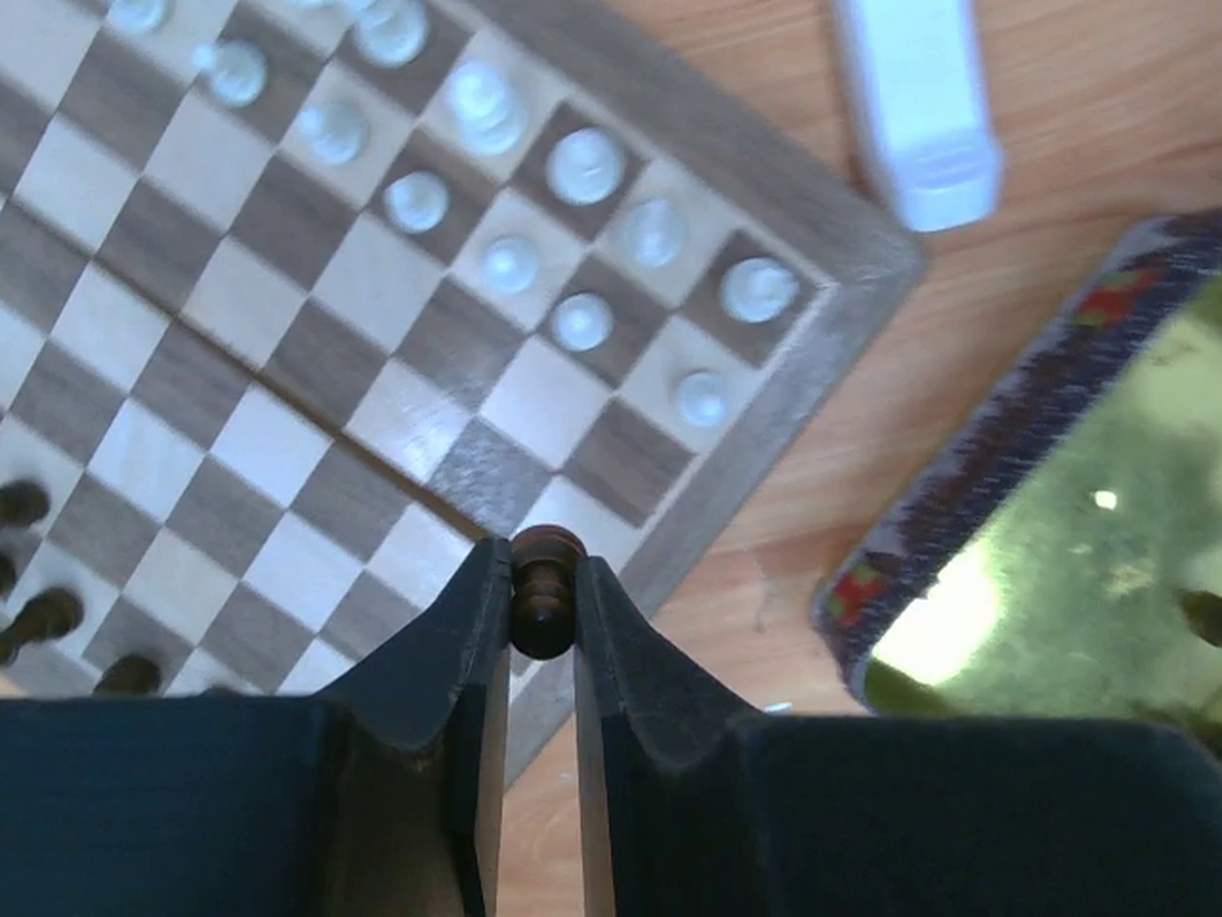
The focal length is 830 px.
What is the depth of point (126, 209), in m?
0.246
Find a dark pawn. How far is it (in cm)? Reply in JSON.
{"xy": [52, 616], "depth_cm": 26.5}
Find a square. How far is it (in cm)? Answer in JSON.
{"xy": [547, 400], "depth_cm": 24.9}
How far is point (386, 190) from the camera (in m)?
0.240
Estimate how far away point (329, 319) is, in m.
0.249
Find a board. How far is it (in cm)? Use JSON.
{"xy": [142, 295], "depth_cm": 25.1}
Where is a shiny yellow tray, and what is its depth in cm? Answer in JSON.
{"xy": [1131, 488], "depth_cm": 26.1}
